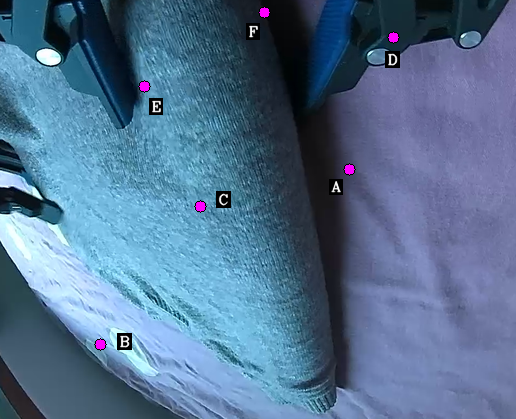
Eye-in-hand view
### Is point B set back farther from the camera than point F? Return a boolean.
true

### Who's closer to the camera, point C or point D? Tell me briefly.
point D

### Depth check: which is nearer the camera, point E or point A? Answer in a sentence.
Point E is closest.

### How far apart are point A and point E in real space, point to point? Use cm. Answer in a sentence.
That's roughly 7.6 centimeters.

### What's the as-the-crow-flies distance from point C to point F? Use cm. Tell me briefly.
7.1 centimeters or so.

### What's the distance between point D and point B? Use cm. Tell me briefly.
Roughly 63.4 centimeters in a straight line.

